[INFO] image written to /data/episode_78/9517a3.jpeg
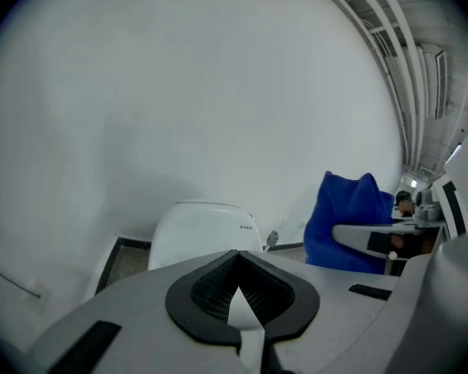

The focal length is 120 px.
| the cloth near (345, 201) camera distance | 4.6 inches |
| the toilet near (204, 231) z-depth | 16.1 inches |
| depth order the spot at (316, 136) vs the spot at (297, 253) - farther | the spot at (297, 253) |
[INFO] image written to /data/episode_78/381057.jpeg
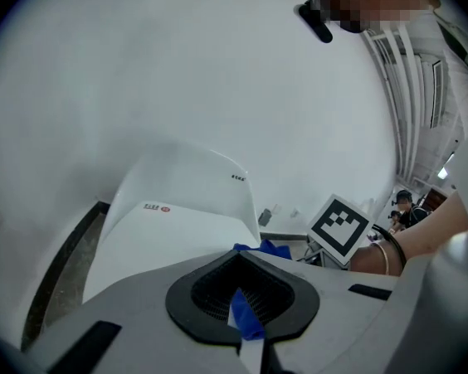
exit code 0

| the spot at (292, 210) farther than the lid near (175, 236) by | 32.8 inches |
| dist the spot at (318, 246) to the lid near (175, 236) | 10.1 inches |
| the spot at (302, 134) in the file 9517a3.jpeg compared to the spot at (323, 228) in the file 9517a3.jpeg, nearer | the spot at (323, 228) in the file 9517a3.jpeg |
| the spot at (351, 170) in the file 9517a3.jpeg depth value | 42.2 inches |
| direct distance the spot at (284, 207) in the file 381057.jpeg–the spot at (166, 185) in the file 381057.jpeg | 36.9 inches |
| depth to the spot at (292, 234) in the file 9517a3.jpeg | 44.8 inches |
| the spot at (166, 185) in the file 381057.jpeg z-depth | 12.9 inches |
